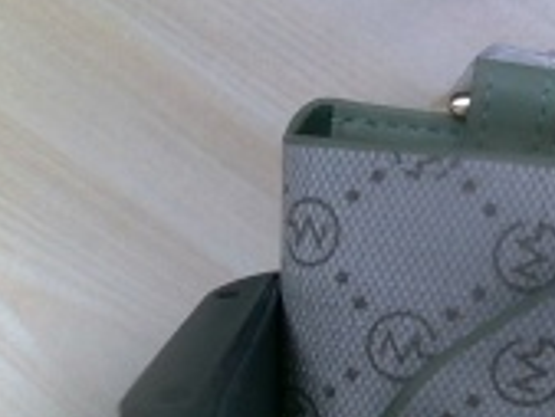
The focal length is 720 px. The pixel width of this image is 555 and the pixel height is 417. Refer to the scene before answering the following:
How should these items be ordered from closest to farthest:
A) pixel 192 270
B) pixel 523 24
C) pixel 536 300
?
pixel 536 300
pixel 523 24
pixel 192 270

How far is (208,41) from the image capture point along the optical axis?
0.166 metres

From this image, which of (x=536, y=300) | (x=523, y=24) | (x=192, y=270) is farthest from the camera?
(x=192, y=270)

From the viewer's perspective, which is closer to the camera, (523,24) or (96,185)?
(523,24)

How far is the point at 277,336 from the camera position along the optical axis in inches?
3.55

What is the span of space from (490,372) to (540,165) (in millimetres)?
23

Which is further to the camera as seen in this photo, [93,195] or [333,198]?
[93,195]

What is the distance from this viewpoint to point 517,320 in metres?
0.073

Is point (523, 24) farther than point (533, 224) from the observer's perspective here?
Yes

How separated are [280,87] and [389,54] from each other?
25 mm

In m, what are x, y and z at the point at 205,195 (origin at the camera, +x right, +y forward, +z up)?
(-0.015, 0.169, 0.003)

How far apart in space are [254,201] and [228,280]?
0.76 inches

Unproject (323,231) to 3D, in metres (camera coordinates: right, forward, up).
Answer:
(0.006, 0.083, -0.003)

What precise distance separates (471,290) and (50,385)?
0.136 m

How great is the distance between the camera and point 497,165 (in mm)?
76

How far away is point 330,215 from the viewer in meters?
0.083

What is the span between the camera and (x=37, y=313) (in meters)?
0.184

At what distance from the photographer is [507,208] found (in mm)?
76

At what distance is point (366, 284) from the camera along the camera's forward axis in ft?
0.266

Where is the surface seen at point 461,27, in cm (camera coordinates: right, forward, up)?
(3.9, 14.9, 3.8)

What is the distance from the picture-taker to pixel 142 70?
0.171 meters

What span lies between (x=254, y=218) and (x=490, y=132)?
8.5 centimetres
